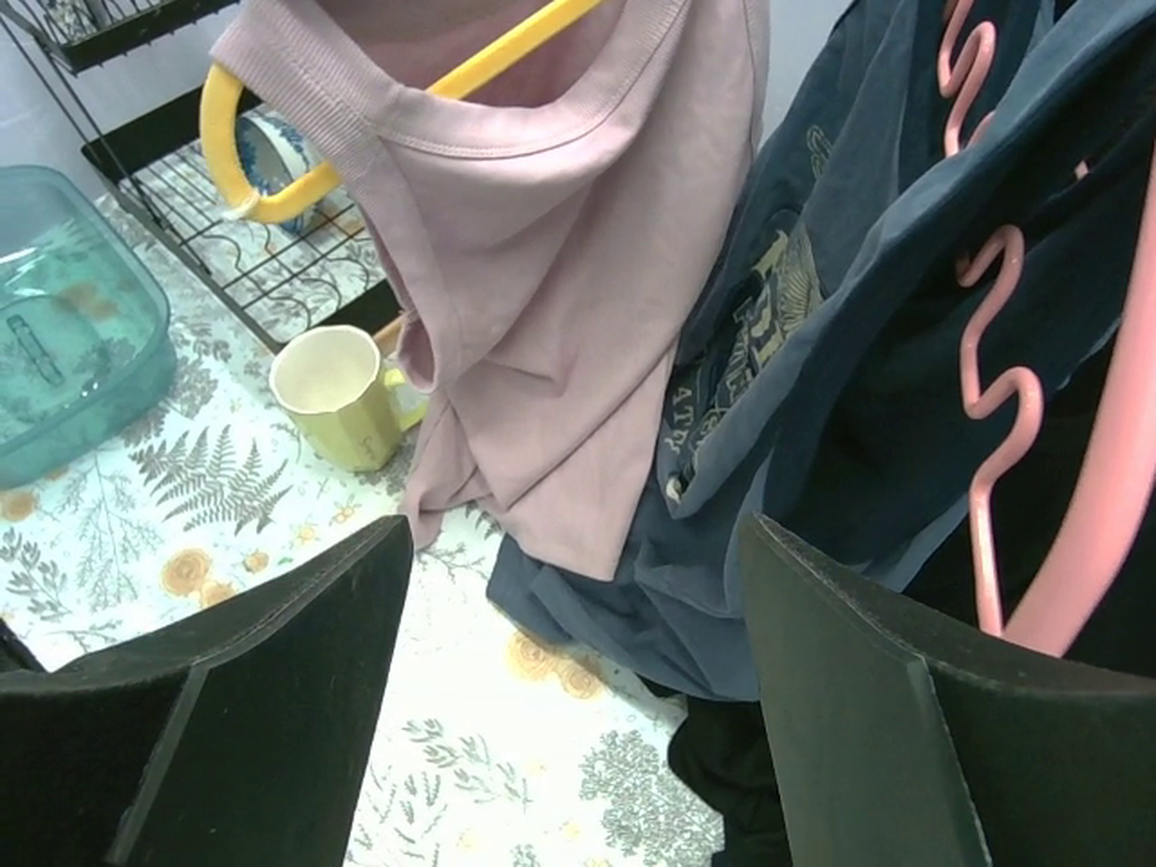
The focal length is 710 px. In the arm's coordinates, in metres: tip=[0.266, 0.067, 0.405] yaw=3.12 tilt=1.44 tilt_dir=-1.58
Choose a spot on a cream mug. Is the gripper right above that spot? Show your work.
Cream mug: at (331, 383)
Where the gripper would land: (594, 783)
Offset right in the image ≈ -0.202 m
Offset up in the image ≈ 0.269 m
Image right, in the arm's axes = (cos(yaw), sin(yaw)) = (cos(3.12), sin(3.12)) = (-1.000, 0.022)
Image up, in the arm's axes = (-sin(yaw), cos(yaw)) = (-0.022, -1.000)
Move = offset right * image right + offset up * image up = -0.202 * (-1.000, 0.022) + 0.269 * (-0.022, -1.000) = (0.196, -0.273) m
Target = tip + move = (0.266, 0.067) + (0.196, -0.273) = (0.462, -0.206) m
Length of the move = sqrt(0.196^2 + (-0.273)^2) = 0.336 m
Lined up (within 0.02 m)? 0.336 >= 0.02, so no
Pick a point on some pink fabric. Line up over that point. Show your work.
Pink fabric: at (548, 215)
Where the gripper would land: (594, 783)
Offset right in the image ≈ -0.020 m
Offset up in the image ≈ 0.239 m
Image right, in the arm's axes = (cos(yaw), sin(yaw)) = (cos(3.12), sin(3.12)) = (-1.000, 0.022)
Image up, in the arm's axes = (-sin(yaw), cos(yaw)) = (-0.022, -1.000)
Move = offset right * image right + offset up * image up = -0.020 * (-1.000, 0.022) + 0.239 * (-0.022, -1.000) = (0.015, -0.239) m
Target = tip + move = (0.266, 0.067) + (0.015, -0.239) = (0.281, -0.172) m
Length of the move = sqrt(0.015^2 + (-0.239)^2) = 0.239 m
Lined up already (within 0.02 m)? 0.239 >= 0.02, so no
